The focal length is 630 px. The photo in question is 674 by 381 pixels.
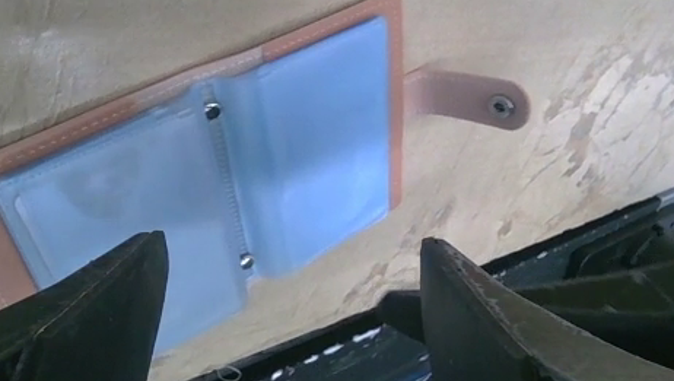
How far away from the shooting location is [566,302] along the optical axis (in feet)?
0.546

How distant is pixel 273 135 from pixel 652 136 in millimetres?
354

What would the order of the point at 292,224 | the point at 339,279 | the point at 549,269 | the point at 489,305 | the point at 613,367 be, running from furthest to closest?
the point at 549,269
the point at 339,279
the point at 292,224
the point at 489,305
the point at 613,367

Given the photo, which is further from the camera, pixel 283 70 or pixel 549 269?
pixel 549 269

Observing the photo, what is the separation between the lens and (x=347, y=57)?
213 mm

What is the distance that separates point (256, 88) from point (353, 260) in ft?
0.420

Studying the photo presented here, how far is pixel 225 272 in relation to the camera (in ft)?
0.770

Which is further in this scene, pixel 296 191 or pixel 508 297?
pixel 296 191

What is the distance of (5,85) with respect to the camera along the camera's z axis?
156 mm

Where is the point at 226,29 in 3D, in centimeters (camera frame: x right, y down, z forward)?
(-3.4, -4.9, 18.8)

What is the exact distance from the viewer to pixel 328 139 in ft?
0.745

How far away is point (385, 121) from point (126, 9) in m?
0.113

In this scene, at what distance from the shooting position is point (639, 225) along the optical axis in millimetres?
516

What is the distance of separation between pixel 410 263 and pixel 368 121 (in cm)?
11.9

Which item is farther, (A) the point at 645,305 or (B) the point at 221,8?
(B) the point at 221,8

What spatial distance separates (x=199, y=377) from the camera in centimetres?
27.5

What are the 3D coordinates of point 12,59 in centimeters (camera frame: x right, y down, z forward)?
(-8.2, -3.3, 15.4)

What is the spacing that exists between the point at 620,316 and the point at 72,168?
0.486 ft

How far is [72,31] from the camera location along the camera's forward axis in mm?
159

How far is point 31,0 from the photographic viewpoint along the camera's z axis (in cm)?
14.9

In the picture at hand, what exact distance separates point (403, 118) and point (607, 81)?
17.0 cm

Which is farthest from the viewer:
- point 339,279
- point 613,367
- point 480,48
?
point 339,279

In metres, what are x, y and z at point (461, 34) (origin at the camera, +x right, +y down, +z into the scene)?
(0.052, -0.065, 0.259)
